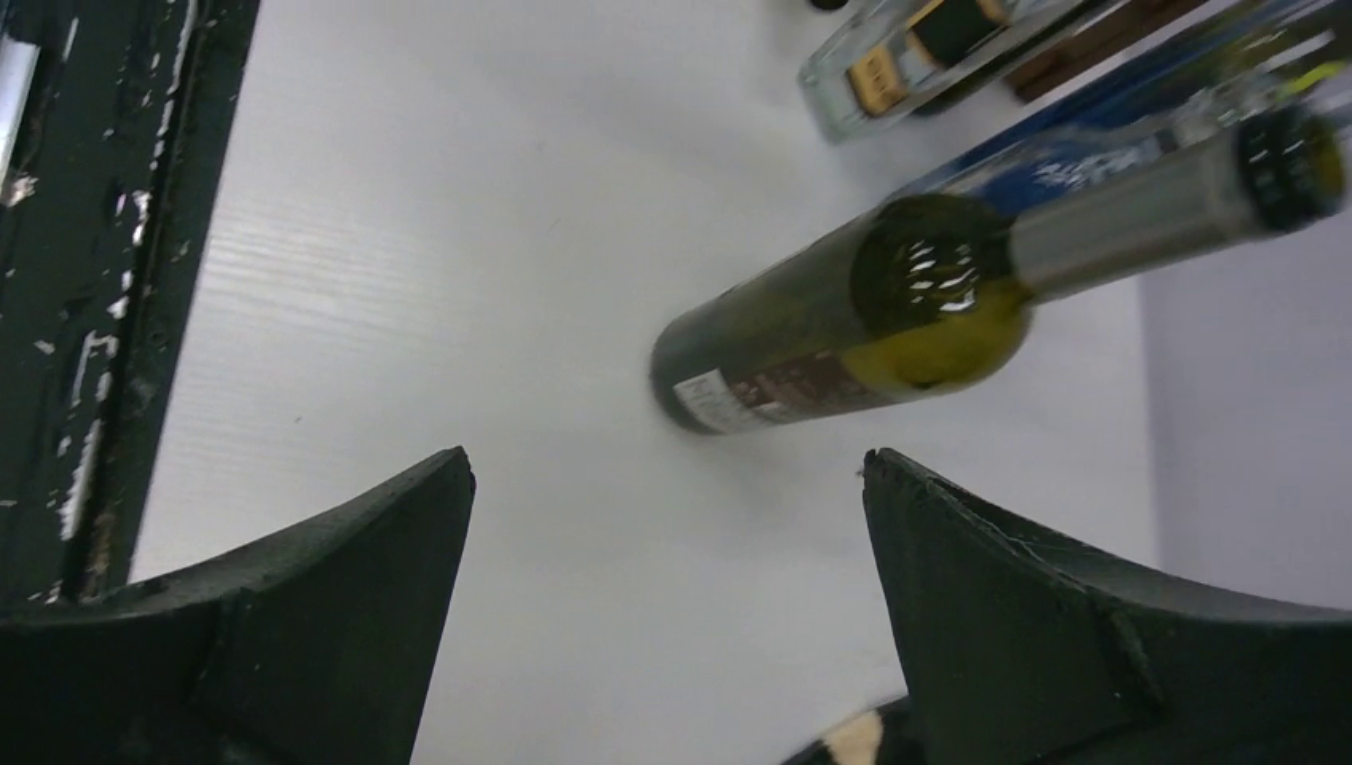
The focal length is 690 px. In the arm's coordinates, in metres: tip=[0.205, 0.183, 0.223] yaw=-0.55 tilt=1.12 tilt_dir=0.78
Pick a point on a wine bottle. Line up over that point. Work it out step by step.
Wine bottle: pixel (885, 317)
Spot straight below the gripper: (475, 489)
Error right in the image ≈ 0.098 m
Error up in the image ≈ 0.053 m
Image right, in the arm's axes = (cos(yaw), sin(yaw)) = (cos(-0.55), sin(-0.55)) = (0.853, -0.523)
Image up, in the arm's axes = (-sin(yaw), cos(yaw)) = (0.523, 0.853)
Move = error right × image right + error up × image up = 0.098 × (0.853, -0.523) + 0.053 × (0.523, 0.853) = (0.111, -0.006) m
Goal = tip + move = (0.205, 0.183) + (0.111, -0.006) = (0.316, 0.177) m
Length of the move = √(0.111² + (-0.006)²) = 0.111 m
Already lined up (within 0.02 m)? 0.111 ≥ 0.02, so no
